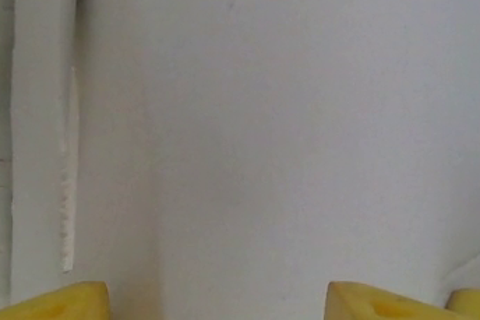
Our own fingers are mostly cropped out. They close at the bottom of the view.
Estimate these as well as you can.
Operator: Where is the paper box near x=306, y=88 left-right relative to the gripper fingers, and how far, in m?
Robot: right by 0.019 metres
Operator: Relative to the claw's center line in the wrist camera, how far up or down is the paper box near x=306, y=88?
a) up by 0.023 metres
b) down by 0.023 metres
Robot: a
